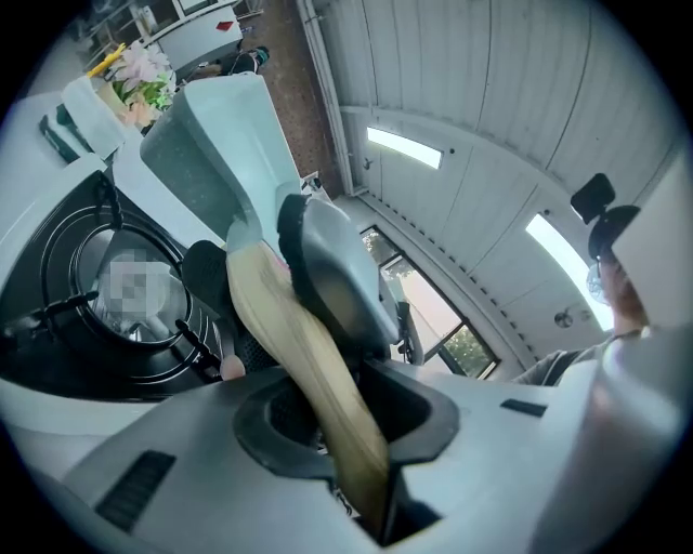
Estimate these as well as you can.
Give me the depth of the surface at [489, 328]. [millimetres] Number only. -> 2126
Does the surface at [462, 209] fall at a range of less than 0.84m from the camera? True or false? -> false
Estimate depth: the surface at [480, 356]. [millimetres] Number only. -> 2268
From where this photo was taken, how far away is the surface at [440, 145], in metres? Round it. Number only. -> 1.48
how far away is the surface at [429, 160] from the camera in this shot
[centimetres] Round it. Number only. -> 145
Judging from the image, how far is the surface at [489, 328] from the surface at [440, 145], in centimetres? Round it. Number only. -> 281
